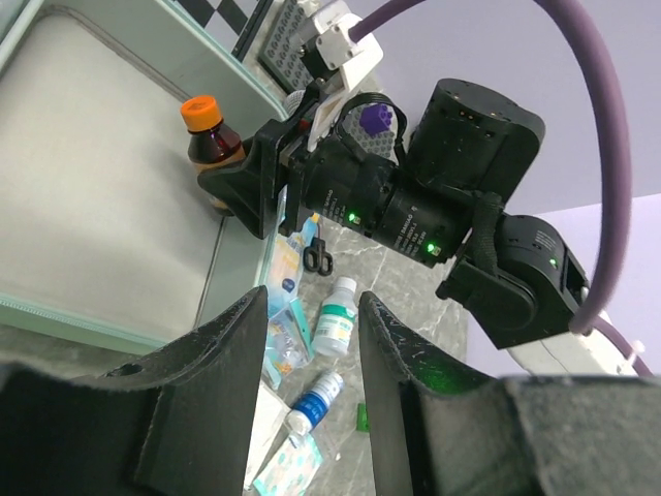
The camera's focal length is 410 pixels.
Moving straight along its axis, the tool tip reaches the level of the white bottle at (x=332, y=340) after 15 cm.
Compared with the fingertips, the brown bottle at (x=214, y=147) sits off to the side by 9 cm to the left.
Depth-wise, along the approach, the brown bottle at (x=214, y=147) lies in front of the fingers by 19 cm.
